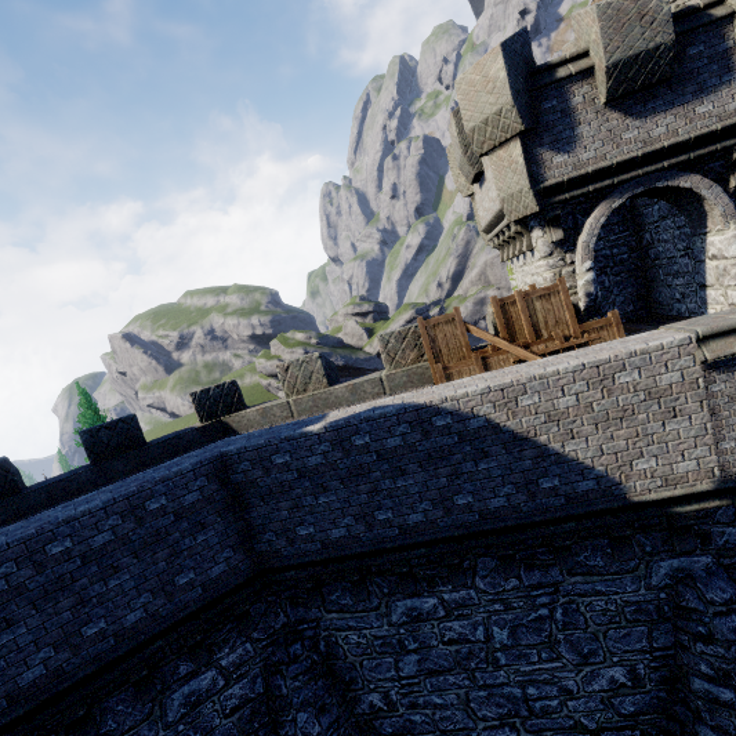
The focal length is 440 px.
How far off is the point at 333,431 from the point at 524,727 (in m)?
7.48

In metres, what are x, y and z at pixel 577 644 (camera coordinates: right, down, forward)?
(4.09, 5.42, 8.54)

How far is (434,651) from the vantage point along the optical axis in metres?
8.97

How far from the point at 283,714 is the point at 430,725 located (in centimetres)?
318

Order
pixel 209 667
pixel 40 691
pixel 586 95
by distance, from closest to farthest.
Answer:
pixel 40 691
pixel 209 667
pixel 586 95

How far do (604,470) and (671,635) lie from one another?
3.83m

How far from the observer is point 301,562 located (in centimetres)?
845

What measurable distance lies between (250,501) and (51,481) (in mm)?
5608

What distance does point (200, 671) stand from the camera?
8.27 meters

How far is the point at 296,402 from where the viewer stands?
1222 cm

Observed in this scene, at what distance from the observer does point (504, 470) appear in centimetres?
769

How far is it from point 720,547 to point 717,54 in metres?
10.1

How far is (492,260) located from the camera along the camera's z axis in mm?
73151

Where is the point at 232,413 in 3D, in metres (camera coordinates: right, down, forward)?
(-3.98, 1.37, 12.75)

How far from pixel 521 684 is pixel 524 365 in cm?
654

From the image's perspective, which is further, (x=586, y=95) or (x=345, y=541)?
(x=586, y=95)

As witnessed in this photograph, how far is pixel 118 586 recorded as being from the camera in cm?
718

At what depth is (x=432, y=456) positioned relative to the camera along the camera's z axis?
308 inches

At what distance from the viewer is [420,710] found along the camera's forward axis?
924 centimetres

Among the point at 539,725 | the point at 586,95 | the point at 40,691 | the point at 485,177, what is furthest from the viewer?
the point at 485,177

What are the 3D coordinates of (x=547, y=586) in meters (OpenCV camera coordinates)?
(3.44, 4.22, 8.43)

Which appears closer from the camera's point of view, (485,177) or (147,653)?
(147,653)

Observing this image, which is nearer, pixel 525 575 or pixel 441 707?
pixel 525 575
